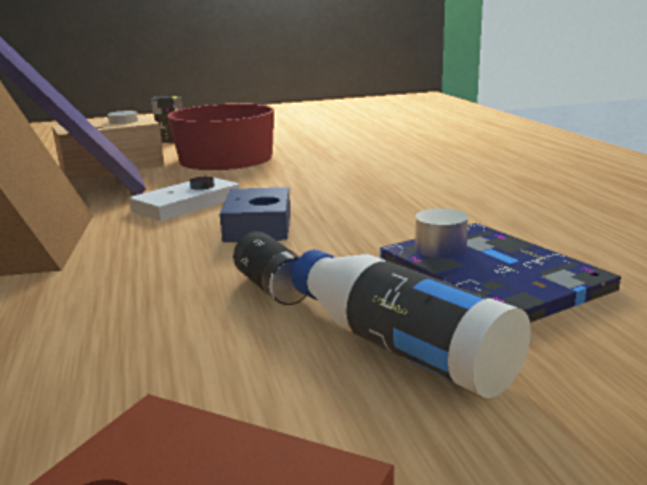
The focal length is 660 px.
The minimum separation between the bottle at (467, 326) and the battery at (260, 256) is 5 mm.
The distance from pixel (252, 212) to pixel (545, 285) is 238 mm.
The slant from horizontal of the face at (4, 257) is 90°.
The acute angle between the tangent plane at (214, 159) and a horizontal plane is 82°.
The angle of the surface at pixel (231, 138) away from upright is 6°.
